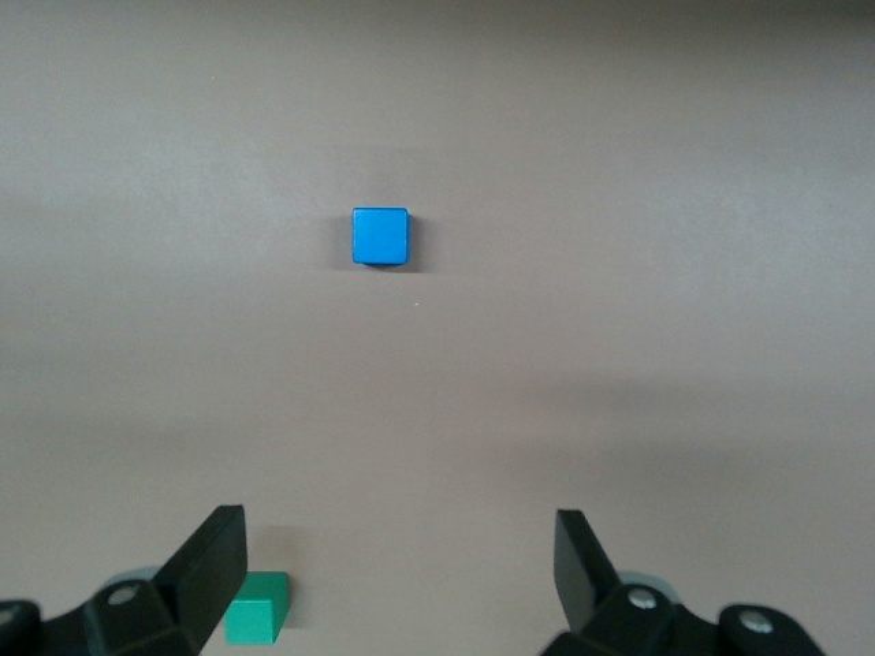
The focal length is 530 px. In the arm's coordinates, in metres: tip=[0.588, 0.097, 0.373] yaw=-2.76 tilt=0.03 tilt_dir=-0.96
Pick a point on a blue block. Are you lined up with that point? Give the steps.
Blue block: pixel (380, 228)
Going straight down, the gripper lands at: (429, 357)
Offset right in the picture ≈ -0.042 m
Offset up in the picture ≈ 0.124 m
Picture right, in the arm's axes = (cos(yaw), sin(yaw)) = (cos(-2.76), sin(-2.76)) = (-0.928, -0.372)
Picture up, in the arm's axes = (-sin(yaw), cos(yaw)) = (0.372, -0.928)
Move = offset right * picture right + offset up * picture up = -0.042 * (-0.928, -0.372) + 0.124 * (0.372, -0.928) = (0.085, -0.099) m
Goal = tip + move = (0.588, 0.097) + (0.085, -0.099) = (0.673, -0.002) m
Distance to move = sqrt(0.085^2 + (-0.099)^2) = 0.130 m
Lined up (within 0.02 m)? 0.130 >= 0.02, so no
